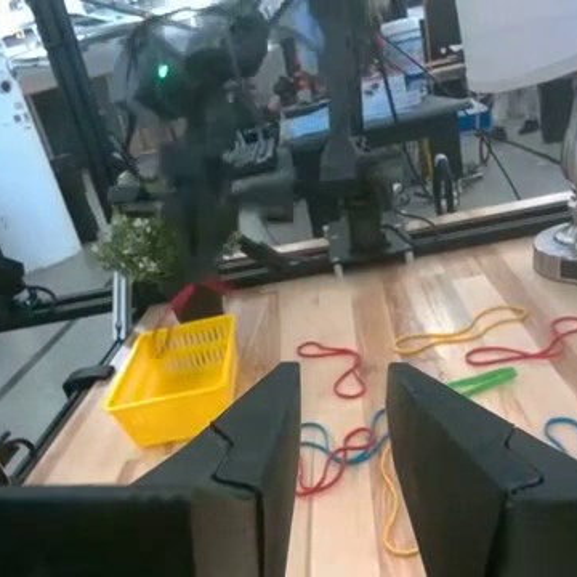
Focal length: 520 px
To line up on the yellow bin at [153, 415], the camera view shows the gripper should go down.
